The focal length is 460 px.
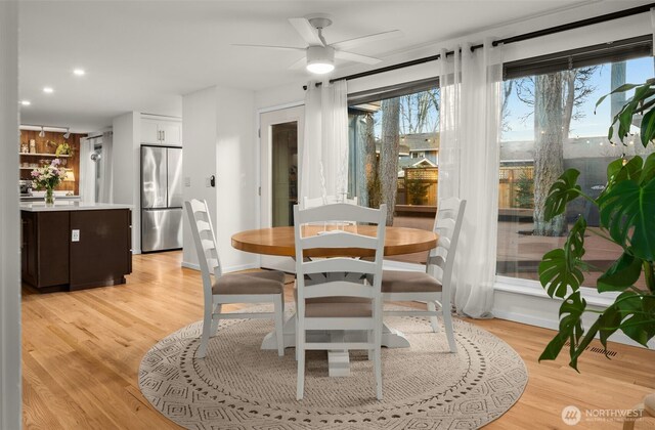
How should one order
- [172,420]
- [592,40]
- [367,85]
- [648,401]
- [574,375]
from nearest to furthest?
[648,401]
[172,420]
[574,375]
[592,40]
[367,85]

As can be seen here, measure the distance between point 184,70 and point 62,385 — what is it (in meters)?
3.52

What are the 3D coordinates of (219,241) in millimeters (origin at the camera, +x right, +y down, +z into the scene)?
(-1386, 335, 5875)

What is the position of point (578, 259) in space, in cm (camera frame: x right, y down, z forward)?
(88, 16, 161)

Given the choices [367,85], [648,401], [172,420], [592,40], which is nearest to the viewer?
[648,401]

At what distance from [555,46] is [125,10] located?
3219mm

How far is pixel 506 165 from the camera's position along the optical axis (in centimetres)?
393

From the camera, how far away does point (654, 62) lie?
9.25 ft

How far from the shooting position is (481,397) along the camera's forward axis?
2.37m

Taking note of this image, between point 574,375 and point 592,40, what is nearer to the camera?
point 574,375

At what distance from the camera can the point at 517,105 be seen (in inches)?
152

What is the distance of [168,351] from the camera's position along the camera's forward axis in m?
3.04

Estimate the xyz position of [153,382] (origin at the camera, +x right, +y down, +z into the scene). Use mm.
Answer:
(-978, 938, 2566)

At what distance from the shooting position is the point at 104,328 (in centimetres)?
359

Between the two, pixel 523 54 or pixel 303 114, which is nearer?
pixel 523 54

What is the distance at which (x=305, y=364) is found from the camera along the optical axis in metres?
2.81

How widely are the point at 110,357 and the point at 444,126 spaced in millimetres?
3160

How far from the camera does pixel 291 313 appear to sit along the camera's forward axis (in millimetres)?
3803

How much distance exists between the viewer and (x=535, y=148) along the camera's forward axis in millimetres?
3766

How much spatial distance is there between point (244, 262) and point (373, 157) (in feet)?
7.75

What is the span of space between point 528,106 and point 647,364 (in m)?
2.09

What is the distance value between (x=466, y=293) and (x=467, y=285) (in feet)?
0.23

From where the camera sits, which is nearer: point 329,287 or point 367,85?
point 329,287
